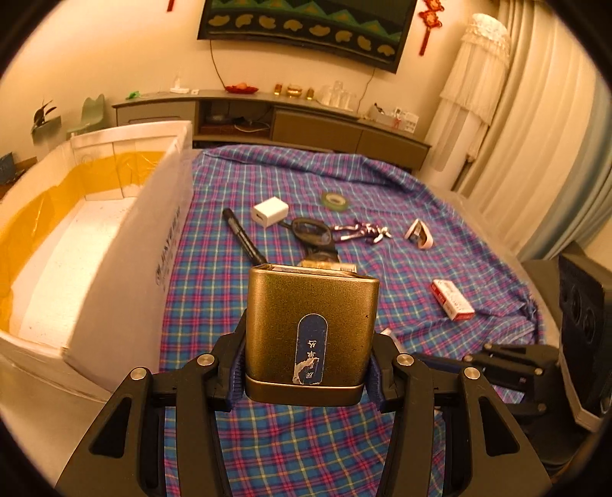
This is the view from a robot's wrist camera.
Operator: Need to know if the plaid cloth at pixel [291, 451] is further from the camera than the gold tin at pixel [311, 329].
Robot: Yes.
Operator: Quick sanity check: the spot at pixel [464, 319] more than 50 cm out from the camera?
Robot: No.
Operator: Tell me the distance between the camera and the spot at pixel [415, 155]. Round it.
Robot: Approximately 155 cm.
